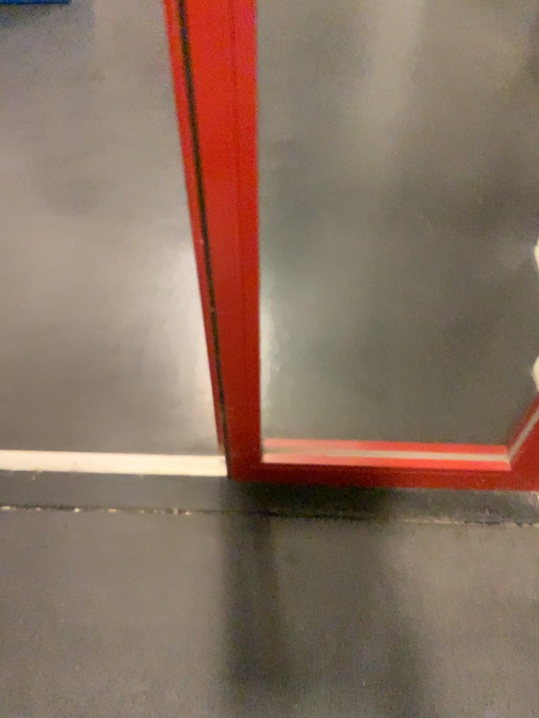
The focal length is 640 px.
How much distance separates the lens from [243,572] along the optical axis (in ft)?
4.00

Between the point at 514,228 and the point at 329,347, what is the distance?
698mm

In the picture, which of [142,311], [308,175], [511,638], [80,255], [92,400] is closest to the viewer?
[511,638]

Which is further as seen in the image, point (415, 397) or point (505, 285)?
point (505, 285)

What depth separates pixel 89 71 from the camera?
227cm

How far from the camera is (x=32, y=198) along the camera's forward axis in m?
1.85

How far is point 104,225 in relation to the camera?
5.85 ft

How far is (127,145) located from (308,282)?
80 cm

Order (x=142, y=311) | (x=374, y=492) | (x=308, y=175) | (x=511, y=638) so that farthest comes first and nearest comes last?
(x=308, y=175) → (x=142, y=311) → (x=374, y=492) → (x=511, y=638)

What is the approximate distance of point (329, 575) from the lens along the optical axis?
3.99 feet

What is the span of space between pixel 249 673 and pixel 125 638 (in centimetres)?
23

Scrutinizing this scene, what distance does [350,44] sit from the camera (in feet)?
7.91

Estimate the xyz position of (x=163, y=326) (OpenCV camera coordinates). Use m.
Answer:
(-0.26, -0.08, 1.57)

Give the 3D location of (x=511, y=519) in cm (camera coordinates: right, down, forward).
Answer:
(48, 32, 128)

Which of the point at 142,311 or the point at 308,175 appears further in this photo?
the point at 308,175

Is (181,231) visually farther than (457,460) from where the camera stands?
Yes

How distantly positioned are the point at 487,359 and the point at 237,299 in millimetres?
879

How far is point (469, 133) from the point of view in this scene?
6.82ft

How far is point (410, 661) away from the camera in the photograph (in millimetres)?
1126

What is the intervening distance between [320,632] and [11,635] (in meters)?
0.55

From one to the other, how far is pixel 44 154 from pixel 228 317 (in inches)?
55.1

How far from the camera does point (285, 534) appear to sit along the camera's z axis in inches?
49.8

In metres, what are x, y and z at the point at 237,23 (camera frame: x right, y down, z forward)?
(-0.03, -0.30, 0.56)
